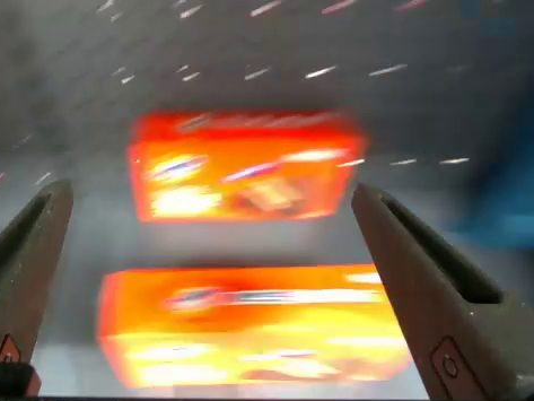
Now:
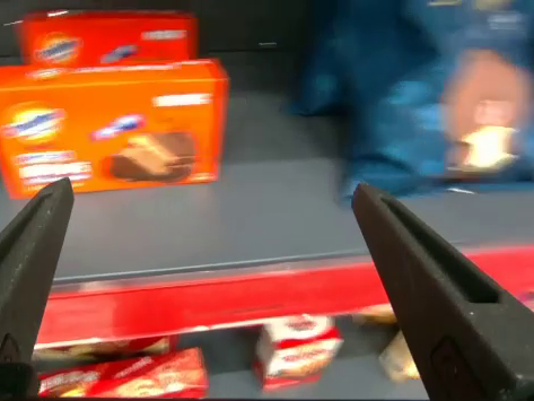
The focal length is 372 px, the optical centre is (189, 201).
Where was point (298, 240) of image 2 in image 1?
out of view
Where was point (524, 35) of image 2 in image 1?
out of view
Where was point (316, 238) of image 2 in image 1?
out of view
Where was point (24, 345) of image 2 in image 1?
on the gripper
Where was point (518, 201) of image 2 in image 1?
out of view
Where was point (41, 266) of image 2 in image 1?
on the gripper
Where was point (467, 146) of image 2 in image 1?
out of view
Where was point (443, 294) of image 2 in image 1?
on the gripper
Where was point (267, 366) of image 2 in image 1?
out of view
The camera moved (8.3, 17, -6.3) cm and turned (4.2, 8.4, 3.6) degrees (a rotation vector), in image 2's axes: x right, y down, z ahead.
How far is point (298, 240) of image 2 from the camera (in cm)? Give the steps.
Same point in image 1: out of view, so can't triangulate
Depth ~ 30.7 cm
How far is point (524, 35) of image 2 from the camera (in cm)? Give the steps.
Same point in image 1: out of view, so can't triangulate
Depth ~ 31.2 cm
